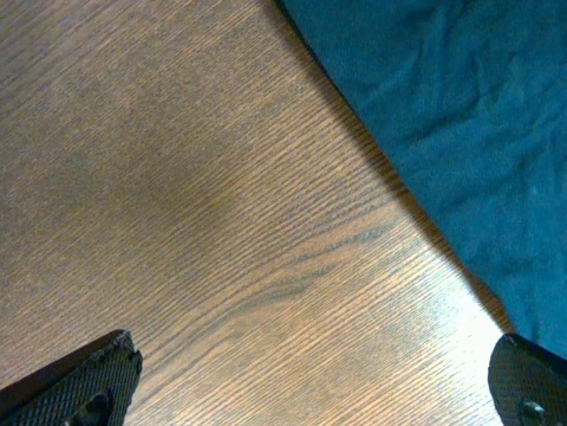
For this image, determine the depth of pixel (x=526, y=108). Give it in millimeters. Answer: About 176mm
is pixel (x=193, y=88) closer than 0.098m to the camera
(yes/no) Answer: No
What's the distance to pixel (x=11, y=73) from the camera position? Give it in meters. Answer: About 0.221m
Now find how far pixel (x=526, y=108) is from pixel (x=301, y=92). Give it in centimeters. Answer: About 11.3cm
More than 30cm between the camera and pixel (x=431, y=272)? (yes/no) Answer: No
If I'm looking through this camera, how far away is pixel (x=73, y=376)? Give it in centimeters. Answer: About 7.4cm
